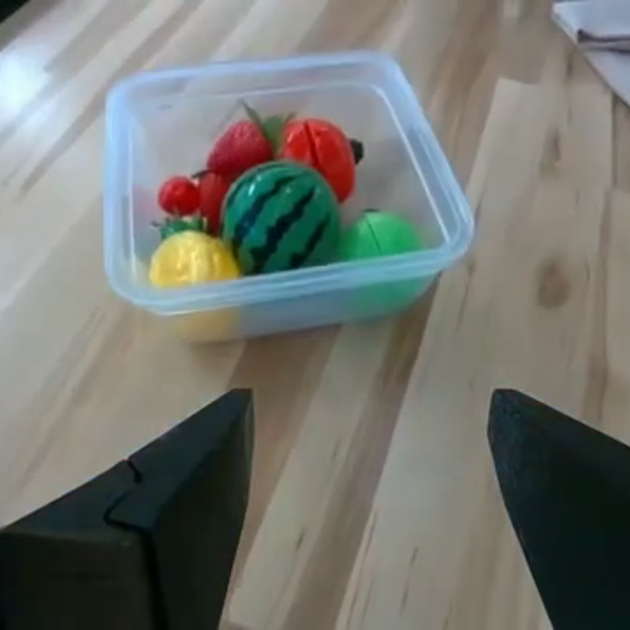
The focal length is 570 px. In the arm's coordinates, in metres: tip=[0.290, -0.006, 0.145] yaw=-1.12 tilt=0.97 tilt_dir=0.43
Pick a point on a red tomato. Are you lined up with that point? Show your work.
Red tomato: pixel (314, 140)
Spot straight below the gripper: (343, 586)
Error right in the picture ~ -0.018 m
Error up in the picture ~ 0.222 m
Picture right, in the arm's axes = (cos(yaw), sin(yaw)) = (cos(-1.12), sin(-1.12)) = (0.436, -0.900)
Picture up, in the arm's axes = (-sin(yaw), cos(yaw)) = (0.900, 0.436)
Move = error right * picture right + error up * picture up = -0.018 * (0.436, -0.900) + 0.222 * (0.900, 0.436) = (0.192, 0.113) m
Target = tip + move = (0.290, -0.006) + (0.192, 0.113) = (0.482, 0.107) m
Length of the move = sqrt(0.192**2 + 0.113**2) = 0.223 m
Lined up (within 0.02 m)? 0.223 >= 0.02, so no
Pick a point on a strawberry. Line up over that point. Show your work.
Strawberry: pixel (247, 142)
Spot straight below the gripper: (343, 586)
Error right in the picture ~ -0.057 m
Error up in the picture ~ 0.225 m
Picture right, in the arm's axes = (cos(yaw), sin(yaw)) = (cos(-1.12), sin(-1.12)) = (0.436, -0.900)
Picture up, in the arm's axes = (-sin(yaw), cos(yaw)) = (0.900, 0.436)
Move = error right * picture right + error up * picture up = -0.057 * (0.436, -0.900) + 0.225 * (0.900, 0.436) = (0.178, 0.149) m
Target = tip + move = (0.290, -0.006) + (0.178, 0.149) = (0.468, 0.143) m
Length of the move = sqrt(0.178**2 + 0.149**2) = 0.232 m
Lined up already (within 0.02 m)? 0.232 >= 0.02, so no
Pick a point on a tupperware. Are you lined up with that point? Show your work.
Tupperware: pixel (174, 107)
Spot straight below the gripper: (343, 586)
Error right in the picture ~ -0.104 m
Error up in the picture ~ 0.257 m
Picture right, in the arm's axes = (cos(yaw), sin(yaw)) = (cos(-1.12), sin(-1.12)) = (0.436, -0.900)
Picture up, in the arm's axes = (-sin(yaw), cos(yaw)) = (0.900, 0.436)
Move = error right * picture right + error up * picture up = -0.104 * (0.436, -0.900) + 0.257 * (0.900, 0.436) = (0.186, 0.206) m
Target = tip + move = (0.290, -0.006) + (0.186, 0.206) = (0.476, 0.200) m
Length of the move = sqrt(0.186**2 + 0.206**2) = 0.278 m
Lined up (within 0.02 m)? 0.278 >= 0.02, so no
